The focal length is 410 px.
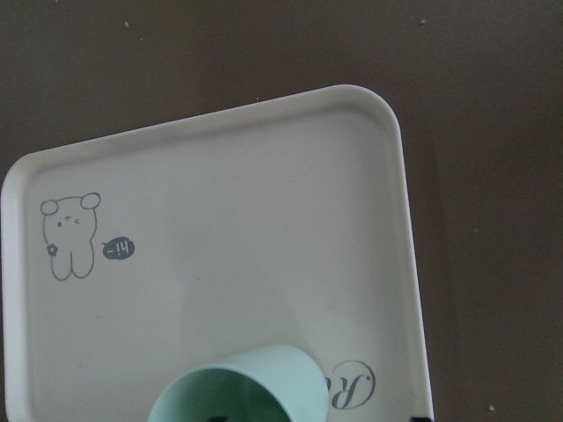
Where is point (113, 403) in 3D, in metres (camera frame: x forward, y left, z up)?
(0.287, 0.120, -0.137)

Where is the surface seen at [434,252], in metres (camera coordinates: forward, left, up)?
(0.225, -0.084, -0.024)

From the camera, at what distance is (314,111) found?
9.91 inches

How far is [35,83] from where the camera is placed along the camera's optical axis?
0.34m

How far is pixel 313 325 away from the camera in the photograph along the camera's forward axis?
24.4 centimetres

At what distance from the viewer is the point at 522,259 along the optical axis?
21.0 centimetres

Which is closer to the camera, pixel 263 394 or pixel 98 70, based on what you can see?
pixel 263 394

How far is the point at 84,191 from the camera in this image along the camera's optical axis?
0.31 meters

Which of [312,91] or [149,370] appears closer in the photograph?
[312,91]

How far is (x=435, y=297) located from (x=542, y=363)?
0.06 m

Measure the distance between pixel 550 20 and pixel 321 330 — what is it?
21.1 cm

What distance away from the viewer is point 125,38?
309 millimetres

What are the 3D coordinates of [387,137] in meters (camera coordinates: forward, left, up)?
(0.236, -0.061, 0.042)

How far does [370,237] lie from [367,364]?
7.2cm

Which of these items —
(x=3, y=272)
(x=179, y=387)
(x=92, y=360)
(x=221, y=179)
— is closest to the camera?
(x=179, y=387)

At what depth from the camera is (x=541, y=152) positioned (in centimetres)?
21.1

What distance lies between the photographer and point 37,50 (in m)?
0.34

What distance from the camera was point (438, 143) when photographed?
0.749ft

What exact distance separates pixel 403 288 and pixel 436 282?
18 millimetres

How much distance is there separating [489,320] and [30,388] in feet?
1.08

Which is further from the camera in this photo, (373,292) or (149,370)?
(149,370)

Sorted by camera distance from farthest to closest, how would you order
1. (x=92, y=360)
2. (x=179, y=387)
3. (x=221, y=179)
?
(x=92, y=360), (x=221, y=179), (x=179, y=387)

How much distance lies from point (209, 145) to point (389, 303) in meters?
0.15
